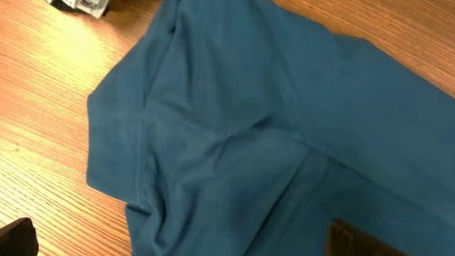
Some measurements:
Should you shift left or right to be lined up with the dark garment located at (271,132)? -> Right, as far as I can tell.
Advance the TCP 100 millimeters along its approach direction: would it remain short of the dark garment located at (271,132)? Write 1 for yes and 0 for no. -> 1
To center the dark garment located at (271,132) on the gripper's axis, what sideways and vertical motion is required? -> It's 107 millimeters right and 92 millimeters down in the gripper's frame.
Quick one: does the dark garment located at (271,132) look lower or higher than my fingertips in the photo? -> The dark garment located at (271,132) is higher in the photo.
